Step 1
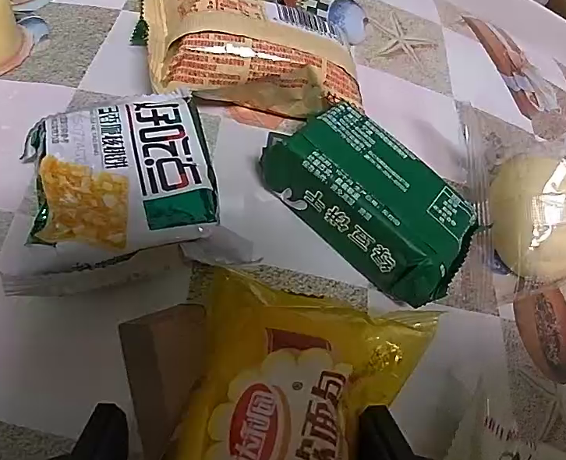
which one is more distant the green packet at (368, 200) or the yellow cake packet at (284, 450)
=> The green packet.
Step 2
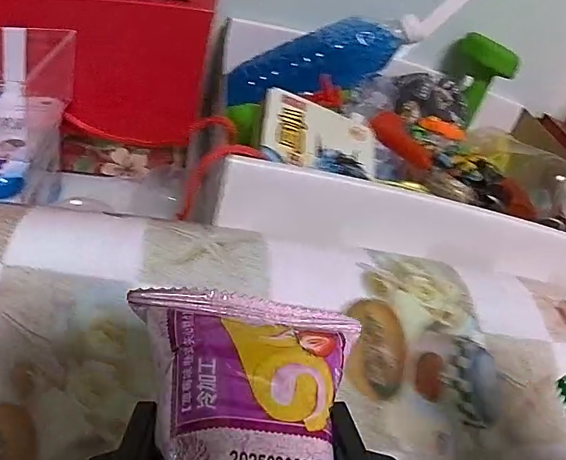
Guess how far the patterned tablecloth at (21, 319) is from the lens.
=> Around 6.9 in.
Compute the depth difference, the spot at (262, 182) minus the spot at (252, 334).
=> Around 6.5 in.
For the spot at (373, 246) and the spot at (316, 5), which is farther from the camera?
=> The spot at (316, 5).
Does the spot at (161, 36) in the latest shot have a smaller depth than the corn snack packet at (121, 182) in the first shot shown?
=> No.
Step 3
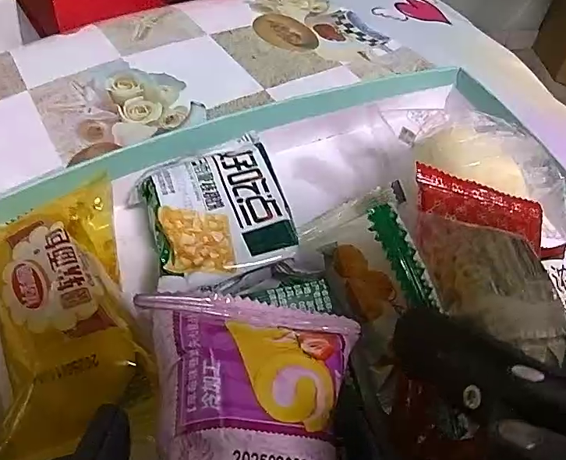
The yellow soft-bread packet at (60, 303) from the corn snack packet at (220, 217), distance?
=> Around 2.8 in.
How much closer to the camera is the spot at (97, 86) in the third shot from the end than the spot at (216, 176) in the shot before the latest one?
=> 3.6 in.
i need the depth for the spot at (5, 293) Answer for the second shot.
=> Around 7.0 in.
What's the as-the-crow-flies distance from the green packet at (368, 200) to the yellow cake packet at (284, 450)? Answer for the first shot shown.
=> Around 3.6 in.
